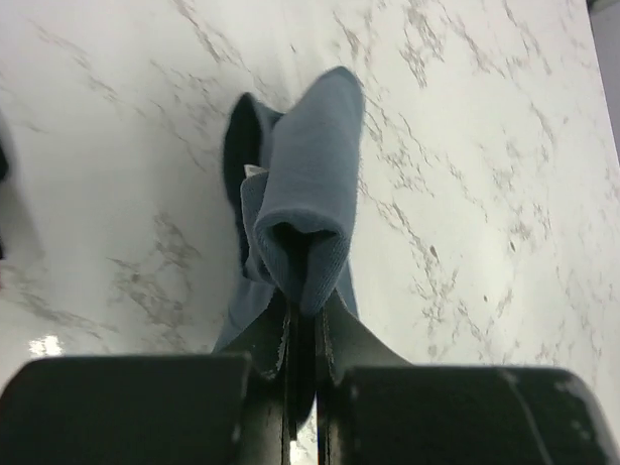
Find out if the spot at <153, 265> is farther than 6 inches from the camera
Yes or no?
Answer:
Yes
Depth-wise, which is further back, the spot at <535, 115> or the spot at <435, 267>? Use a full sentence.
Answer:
Depth comparison of the spot at <535, 115> and the spot at <435, 267>: the farther is the spot at <535, 115>.
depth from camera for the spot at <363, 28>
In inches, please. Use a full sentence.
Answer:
The camera is separated from the spot at <363, 28> by 16.2 inches.
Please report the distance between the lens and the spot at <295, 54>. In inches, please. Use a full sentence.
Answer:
The spot at <295, 54> appears at a camera distance of 14.8 inches.
